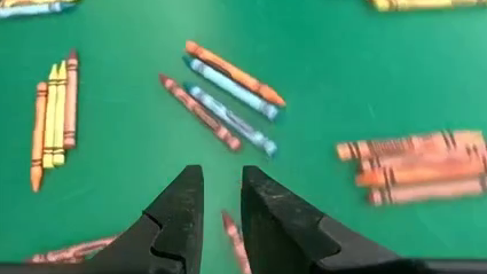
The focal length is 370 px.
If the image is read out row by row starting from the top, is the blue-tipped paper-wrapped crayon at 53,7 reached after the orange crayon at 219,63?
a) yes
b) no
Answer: b)
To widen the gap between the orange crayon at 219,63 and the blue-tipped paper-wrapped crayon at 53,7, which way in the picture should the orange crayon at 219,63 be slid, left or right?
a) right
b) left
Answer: a)
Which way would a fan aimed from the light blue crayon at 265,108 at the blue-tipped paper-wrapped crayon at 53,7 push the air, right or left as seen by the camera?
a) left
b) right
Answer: a)
